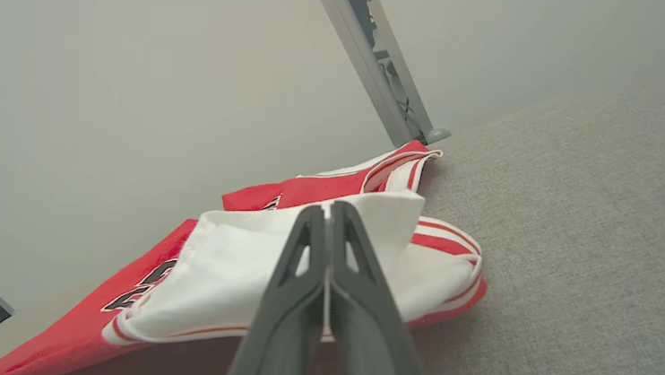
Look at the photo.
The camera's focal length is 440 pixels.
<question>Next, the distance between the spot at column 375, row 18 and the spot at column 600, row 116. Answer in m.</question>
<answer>0.391 m.</answer>
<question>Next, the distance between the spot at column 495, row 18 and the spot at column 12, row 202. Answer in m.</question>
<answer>0.933 m.</answer>
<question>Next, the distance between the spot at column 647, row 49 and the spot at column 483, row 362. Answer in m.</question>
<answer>0.611 m.</answer>
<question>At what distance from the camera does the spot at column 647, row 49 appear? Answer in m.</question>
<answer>0.609 m.</answer>
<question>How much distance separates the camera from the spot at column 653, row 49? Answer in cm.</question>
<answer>61.0 cm.</answer>
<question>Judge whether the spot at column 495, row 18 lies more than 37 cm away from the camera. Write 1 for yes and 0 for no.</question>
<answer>1</answer>
